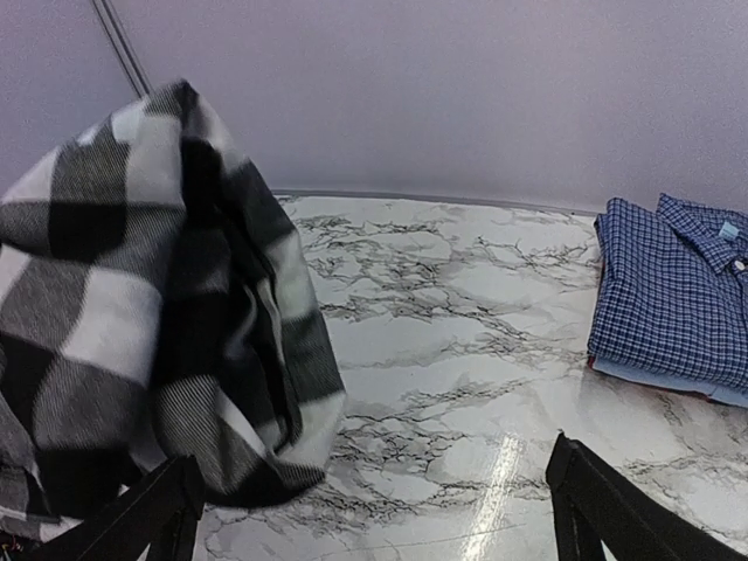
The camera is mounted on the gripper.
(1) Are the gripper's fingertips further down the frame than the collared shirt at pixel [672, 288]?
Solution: Yes
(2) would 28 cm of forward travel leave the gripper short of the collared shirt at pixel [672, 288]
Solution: No
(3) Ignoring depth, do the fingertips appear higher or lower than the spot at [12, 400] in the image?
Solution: Lower
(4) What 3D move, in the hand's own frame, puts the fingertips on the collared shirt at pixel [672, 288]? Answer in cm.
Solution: 27.5 cm right; 4.6 cm down; 19.0 cm forward
